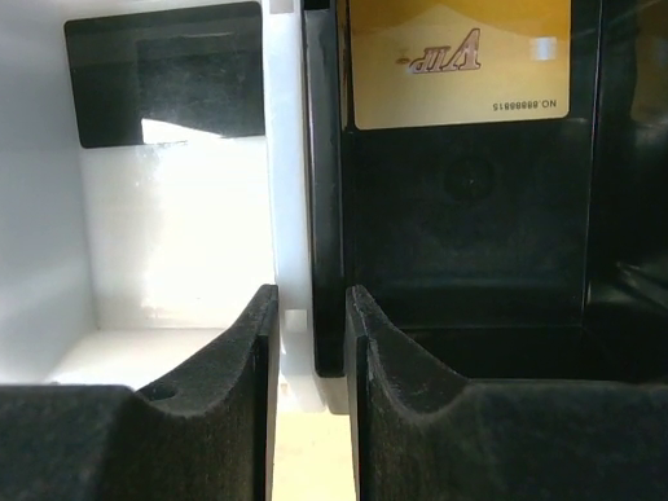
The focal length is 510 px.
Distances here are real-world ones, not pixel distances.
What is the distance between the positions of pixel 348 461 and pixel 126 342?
4.68 inches

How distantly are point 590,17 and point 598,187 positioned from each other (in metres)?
0.07

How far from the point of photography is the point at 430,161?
0.21m

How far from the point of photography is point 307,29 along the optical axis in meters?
0.14

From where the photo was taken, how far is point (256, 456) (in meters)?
0.09

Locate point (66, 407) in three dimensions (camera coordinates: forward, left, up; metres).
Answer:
(0.033, 0.018, -0.010)

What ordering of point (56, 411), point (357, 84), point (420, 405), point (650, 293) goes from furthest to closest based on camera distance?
point (357, 84)
point (650, 293)
point (420, 405)
point (56, 411)

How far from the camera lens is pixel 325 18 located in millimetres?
135

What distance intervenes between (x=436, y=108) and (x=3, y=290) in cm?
17.9

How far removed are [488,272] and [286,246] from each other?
11.0 centimetres

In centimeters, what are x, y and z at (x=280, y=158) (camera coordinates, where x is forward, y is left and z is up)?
(14.0, 1.5, 2.5)

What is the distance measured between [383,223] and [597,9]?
11.6 centimetres

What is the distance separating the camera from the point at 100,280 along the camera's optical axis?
233 mm

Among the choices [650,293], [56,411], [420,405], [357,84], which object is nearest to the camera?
[56,411]

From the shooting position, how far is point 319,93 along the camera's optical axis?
139mm

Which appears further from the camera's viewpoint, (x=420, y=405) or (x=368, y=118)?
(x=368, y=118)

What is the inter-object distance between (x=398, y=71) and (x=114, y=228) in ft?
0.47

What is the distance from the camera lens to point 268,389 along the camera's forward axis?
0.11 meters

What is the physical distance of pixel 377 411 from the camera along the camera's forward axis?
0.08m

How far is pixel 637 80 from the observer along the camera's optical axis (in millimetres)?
184

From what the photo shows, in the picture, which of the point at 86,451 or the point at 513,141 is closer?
the point at 86,451

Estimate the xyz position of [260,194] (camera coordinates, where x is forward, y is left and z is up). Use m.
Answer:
(0.219, 0.032, 0.024)

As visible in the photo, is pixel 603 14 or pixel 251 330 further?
pixel 603 14
